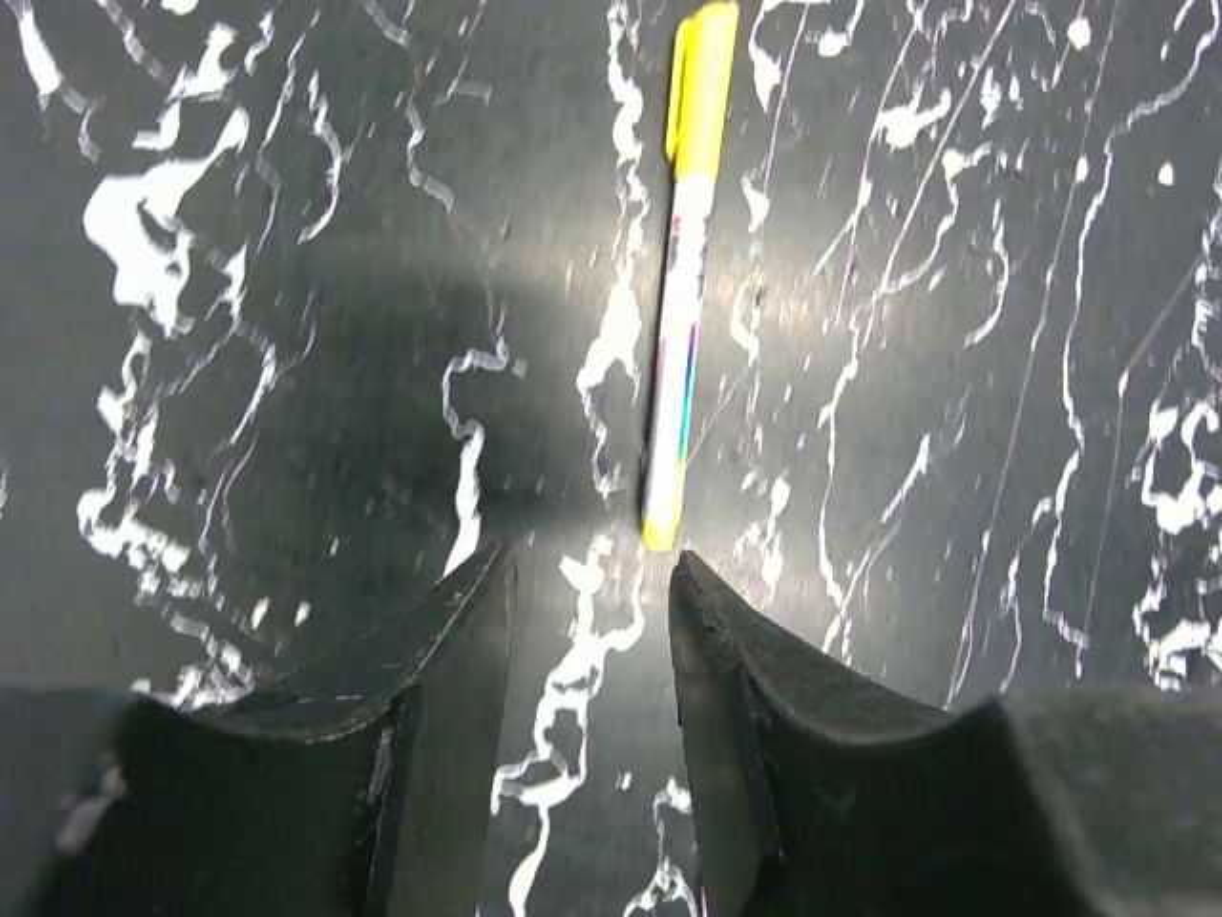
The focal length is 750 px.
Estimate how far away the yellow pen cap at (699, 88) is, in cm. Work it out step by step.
True size ≈ 1.5 cm
Edges: (671, 85), (726, 92)
Size in pixels = √((726 - 671)² + (92 - 85)²) = 55 px
Depth = focal length × true size / size in pixels = 750 × 1.5 / 55 = 20.5 cm
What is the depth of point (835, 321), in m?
0.214
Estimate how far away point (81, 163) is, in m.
0.187
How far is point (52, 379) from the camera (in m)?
0.196
